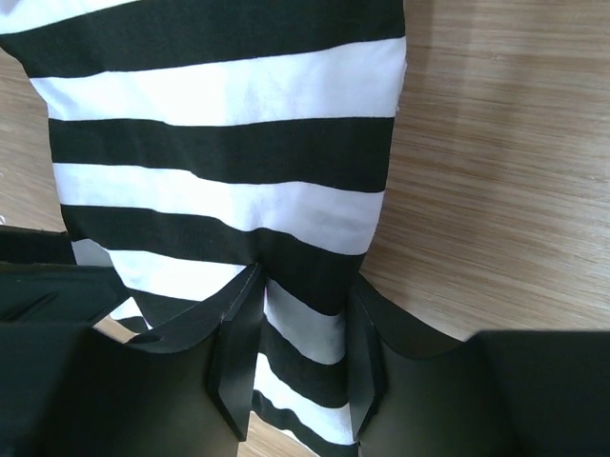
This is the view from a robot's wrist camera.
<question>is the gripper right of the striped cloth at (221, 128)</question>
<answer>yep</answer>
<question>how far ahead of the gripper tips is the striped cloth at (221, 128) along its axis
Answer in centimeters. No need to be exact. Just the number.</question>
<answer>3</answer>
